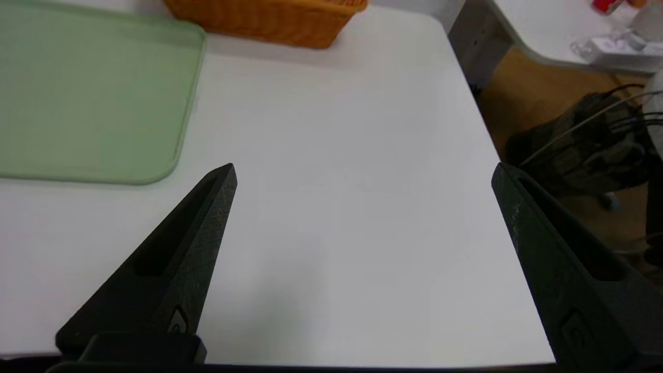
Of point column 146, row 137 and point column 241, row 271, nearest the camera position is point column 241, row 271.
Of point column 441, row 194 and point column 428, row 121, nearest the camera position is point column 441, row 194.
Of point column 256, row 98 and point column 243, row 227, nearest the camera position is point column 243, row 227.
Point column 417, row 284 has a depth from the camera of 33.0 cm.
